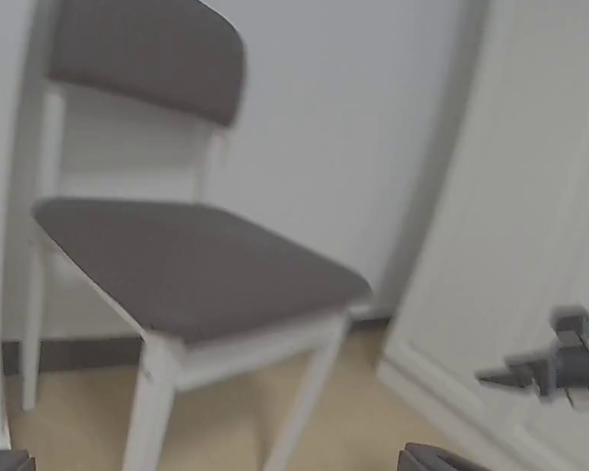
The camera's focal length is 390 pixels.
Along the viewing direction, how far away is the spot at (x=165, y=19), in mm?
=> 568
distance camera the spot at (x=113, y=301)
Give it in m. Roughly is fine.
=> 0.32
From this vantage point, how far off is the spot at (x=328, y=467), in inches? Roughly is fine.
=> 30
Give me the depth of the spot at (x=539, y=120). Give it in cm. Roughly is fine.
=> 93
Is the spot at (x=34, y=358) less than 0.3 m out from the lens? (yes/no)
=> no
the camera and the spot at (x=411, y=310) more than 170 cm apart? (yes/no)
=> no
